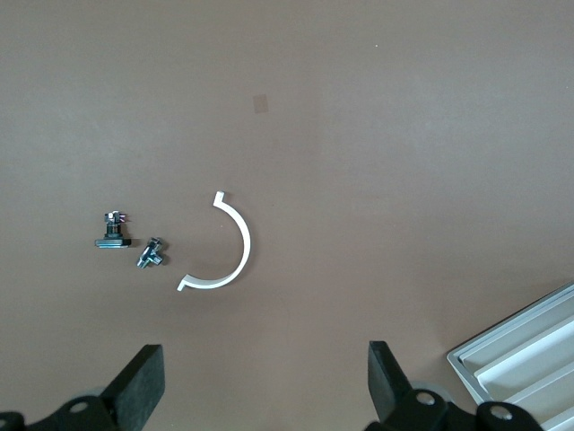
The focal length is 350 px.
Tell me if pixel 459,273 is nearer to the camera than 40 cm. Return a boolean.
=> false
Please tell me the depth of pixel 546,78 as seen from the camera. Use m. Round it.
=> 0.57 m, roughly.
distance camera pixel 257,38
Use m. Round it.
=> Somewhere near 0.58 m.
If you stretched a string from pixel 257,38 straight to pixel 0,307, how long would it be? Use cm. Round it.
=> Roughly 70 cm in a straight line.
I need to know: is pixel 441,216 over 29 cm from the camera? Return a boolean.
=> true
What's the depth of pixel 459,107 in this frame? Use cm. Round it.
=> Approximately 58 cm.
